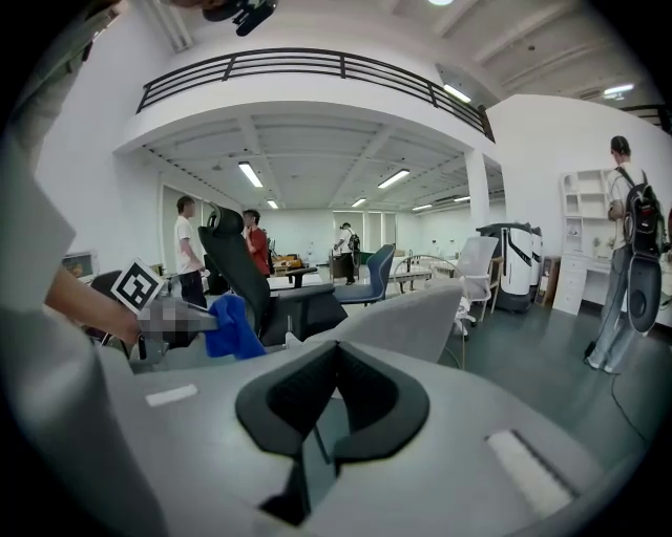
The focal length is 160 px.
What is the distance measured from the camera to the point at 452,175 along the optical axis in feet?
10.965

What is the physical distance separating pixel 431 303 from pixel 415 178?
4.898 meters

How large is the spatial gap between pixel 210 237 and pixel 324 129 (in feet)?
7.963

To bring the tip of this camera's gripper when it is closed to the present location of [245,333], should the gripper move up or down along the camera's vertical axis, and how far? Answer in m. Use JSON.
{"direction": "down", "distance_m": 0.072}

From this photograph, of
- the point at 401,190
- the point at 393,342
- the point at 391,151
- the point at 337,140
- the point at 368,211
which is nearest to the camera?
the point at 393,342

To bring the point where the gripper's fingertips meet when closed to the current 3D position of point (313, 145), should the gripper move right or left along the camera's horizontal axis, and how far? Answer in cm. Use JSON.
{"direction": "left", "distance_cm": 42.1}

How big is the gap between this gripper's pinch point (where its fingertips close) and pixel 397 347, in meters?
0.170

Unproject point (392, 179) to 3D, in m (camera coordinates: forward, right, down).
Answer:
(3.299, 1.260, -1.999)

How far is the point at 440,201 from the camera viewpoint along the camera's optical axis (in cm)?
483.3

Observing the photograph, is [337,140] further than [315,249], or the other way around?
[315,249]

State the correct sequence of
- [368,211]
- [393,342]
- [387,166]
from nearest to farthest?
[393,342]
[387,166]
[368,211]

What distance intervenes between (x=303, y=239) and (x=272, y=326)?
4.881 meters

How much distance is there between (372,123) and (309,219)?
382.0 cm

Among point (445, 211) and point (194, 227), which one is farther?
point (445, 211)

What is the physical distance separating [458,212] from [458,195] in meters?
0.607

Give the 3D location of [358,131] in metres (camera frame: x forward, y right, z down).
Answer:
(2.046, 0.329, -2.123)

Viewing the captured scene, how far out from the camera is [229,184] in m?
3.626

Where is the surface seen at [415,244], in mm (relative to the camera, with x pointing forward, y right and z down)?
(5652, 2951, -810)

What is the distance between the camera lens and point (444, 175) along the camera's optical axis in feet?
11.144

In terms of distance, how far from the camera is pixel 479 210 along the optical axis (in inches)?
75.72

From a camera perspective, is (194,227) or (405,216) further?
(405,216)

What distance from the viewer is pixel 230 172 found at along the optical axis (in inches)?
117.18

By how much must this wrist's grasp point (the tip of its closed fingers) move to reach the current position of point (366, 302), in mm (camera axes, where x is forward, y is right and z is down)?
(1078, 232, 227)

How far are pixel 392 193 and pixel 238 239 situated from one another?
5311mm

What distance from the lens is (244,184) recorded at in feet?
12.416

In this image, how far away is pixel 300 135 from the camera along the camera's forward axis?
2.085 m

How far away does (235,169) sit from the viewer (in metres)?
2.891
